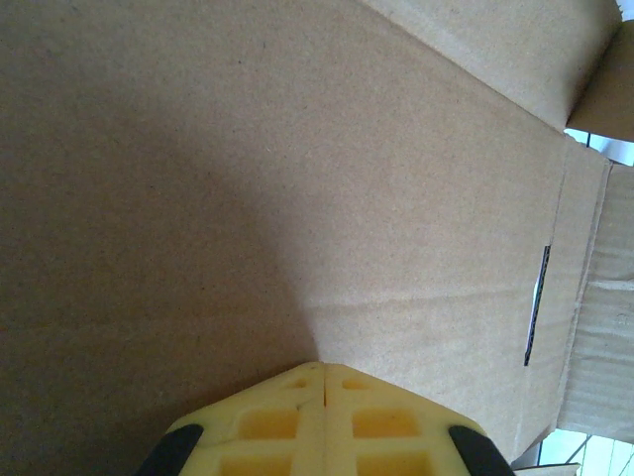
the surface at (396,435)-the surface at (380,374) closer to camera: The surface at (396,435).
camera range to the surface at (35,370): 2.3 inches.
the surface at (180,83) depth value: 2.6 inches.
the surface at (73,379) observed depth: 2.5 inches.
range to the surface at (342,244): 3.9 inches.
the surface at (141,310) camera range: 2.7 inches.
